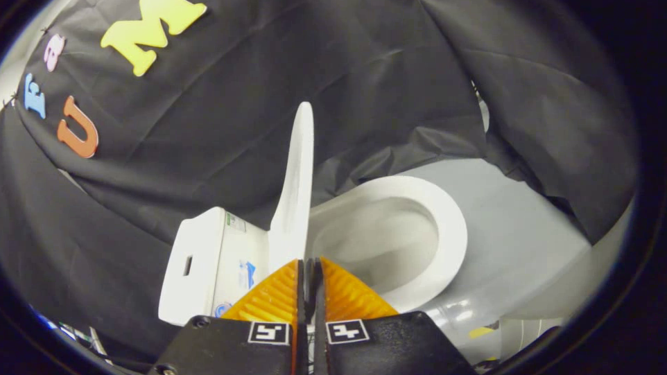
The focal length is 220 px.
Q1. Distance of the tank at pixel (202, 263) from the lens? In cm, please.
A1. The tank at pixel (202, 263) sits about 39cm away.

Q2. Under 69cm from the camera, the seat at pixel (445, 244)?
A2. Yes.

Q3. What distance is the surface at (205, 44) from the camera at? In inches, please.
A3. Roughly 21in from the viewpoint.

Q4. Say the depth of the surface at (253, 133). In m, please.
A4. Roughly 0.87m.

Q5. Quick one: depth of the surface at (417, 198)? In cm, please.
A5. Close to 43cm.

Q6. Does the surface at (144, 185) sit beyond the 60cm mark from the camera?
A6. Yes.

